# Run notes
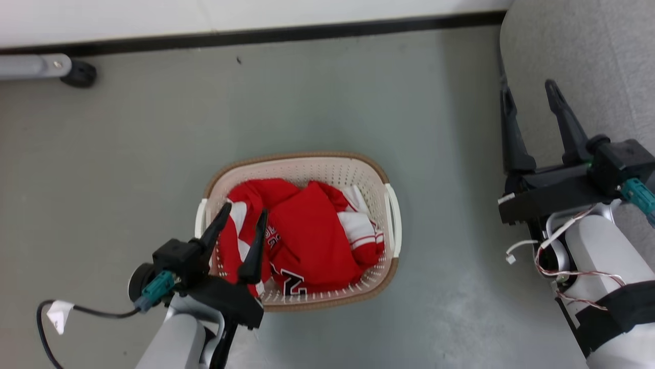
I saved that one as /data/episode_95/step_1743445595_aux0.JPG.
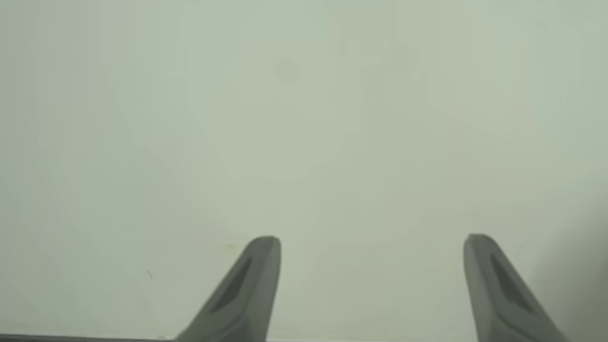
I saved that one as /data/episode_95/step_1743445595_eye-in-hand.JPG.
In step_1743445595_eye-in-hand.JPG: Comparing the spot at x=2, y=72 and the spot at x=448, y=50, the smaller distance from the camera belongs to the spot at x=448, y=50.
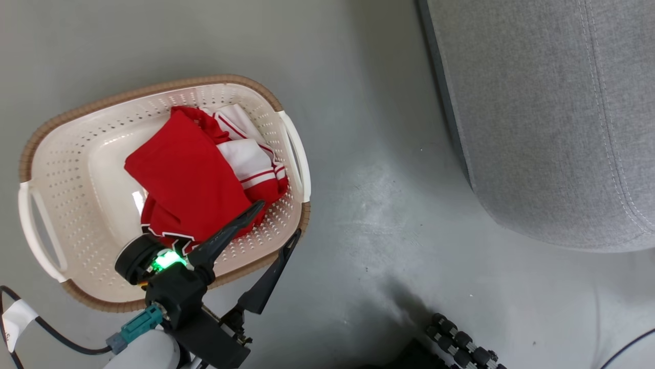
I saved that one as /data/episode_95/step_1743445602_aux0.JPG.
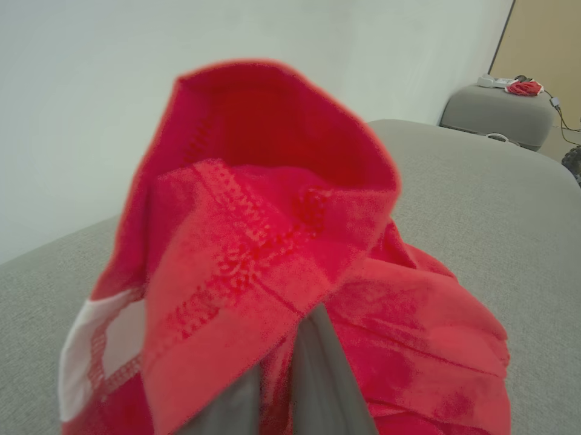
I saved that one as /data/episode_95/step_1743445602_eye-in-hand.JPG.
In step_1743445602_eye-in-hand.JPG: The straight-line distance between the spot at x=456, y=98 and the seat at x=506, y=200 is 1.335 metres.
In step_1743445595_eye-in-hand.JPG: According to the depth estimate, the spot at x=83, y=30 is 0.457 metres from the camera.
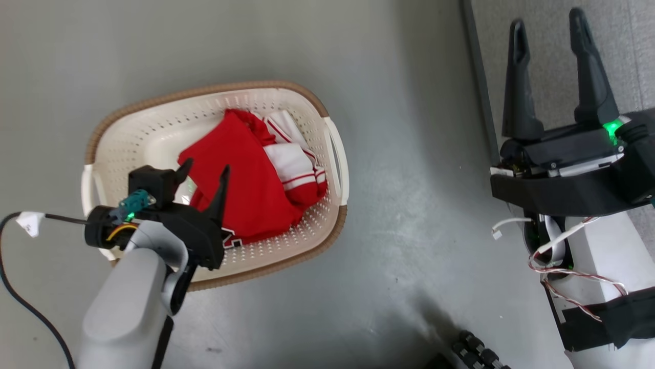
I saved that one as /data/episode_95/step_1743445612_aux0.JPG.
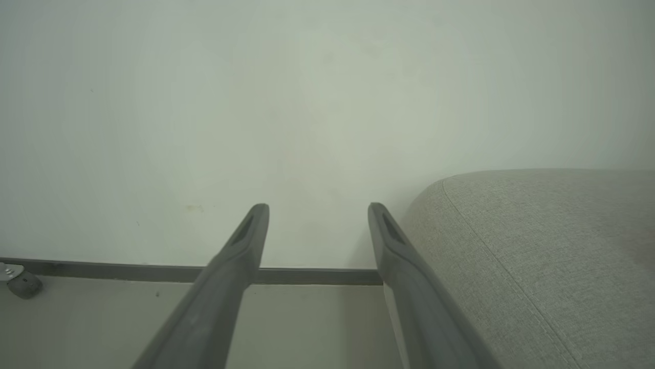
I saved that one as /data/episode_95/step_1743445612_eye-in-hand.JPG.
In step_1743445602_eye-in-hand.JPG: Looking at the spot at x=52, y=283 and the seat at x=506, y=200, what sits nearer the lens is the spot at x=52, y=283.
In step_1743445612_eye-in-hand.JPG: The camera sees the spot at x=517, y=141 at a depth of 0.385 metres.
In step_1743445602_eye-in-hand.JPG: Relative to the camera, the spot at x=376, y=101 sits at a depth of 0.773 metres.
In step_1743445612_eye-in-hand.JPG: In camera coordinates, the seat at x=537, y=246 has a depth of 0.208 metres.
